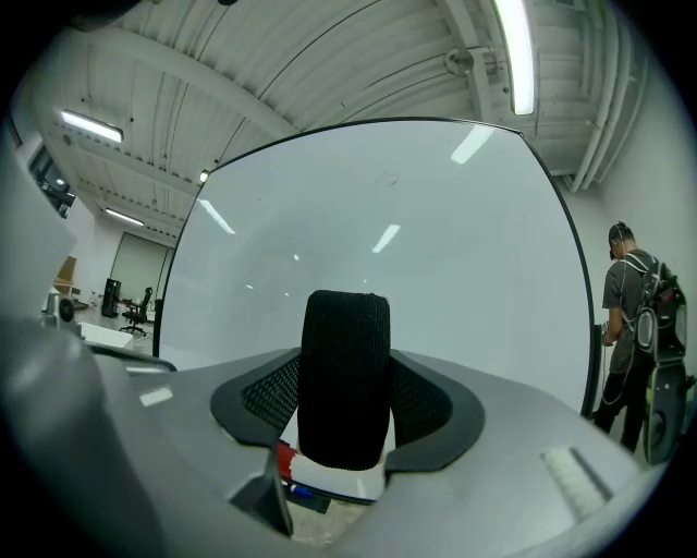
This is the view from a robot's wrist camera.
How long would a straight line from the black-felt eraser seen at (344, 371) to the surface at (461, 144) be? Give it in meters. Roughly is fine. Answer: 0.47
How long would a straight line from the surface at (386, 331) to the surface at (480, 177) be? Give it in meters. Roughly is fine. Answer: 0.36
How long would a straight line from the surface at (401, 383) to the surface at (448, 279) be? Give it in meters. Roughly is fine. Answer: 0.19
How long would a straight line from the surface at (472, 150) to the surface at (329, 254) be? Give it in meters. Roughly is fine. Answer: 0.39
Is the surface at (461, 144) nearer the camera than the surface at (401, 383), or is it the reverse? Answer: surface at (401, 383)
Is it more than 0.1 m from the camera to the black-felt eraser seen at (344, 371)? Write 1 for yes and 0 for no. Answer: 0
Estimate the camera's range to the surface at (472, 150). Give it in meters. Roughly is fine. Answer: 0.26
